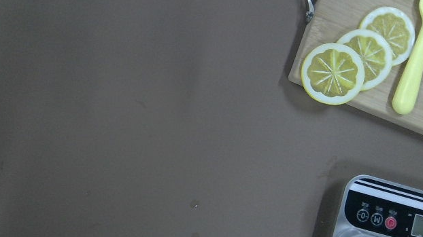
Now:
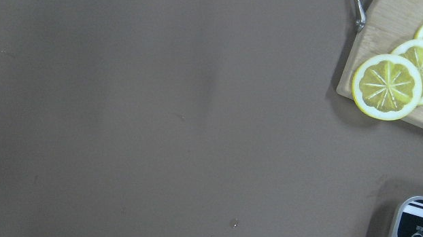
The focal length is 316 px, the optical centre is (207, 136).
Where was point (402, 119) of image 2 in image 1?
[347, 103]
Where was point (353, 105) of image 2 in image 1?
[303, 91]
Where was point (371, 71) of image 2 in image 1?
[318, 59]
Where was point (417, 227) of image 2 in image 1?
[363, 204]
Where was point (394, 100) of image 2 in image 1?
[339, 85]
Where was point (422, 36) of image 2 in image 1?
[365, 26]
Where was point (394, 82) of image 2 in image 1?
[339, 69]
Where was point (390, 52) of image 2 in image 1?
[336, 41]
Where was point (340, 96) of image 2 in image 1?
[291, 82]
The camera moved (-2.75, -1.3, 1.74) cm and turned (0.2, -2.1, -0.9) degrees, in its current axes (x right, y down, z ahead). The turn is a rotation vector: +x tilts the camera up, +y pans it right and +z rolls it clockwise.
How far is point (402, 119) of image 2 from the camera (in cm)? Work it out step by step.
In image 1: (347, 103)
Lens distortion: small
With the camera's turn undone = (347, 103) rotated by (-0.2, 2.1, 0.9) degrees = (362, 106)
Disparity in x = 362 - 402 = -40 px
Pixels from centre = 362 - 207 = 155 px
Depth = (focal length * move right - pixels from centre * move ahead) / disparity = (316 * (-2.75) - 155 * 1.74) / (-40) = (-869 - 269.7) / (-40) = -1138.7 / (-40) = 28.5 cm
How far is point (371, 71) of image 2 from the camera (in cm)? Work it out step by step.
In image 1: (318, 59)
Lens distortion: small
With the camera's turn undone = (318, 59) rotated by (-0.2, 2.1, 0.9) degrees = (332, 61)
Disparity in x = 332 - 371 = -39 px
Pixels from centre = 332 - 207 = 125 px
Depth = (focal length * move right - pixels from centre * move ahead) / disparity = (316 * (-2.75) - 125 * 1.74) / (-39) = (-869 - 217.5) / (-39) = -1086.5 / (-39) = 27.9 cm
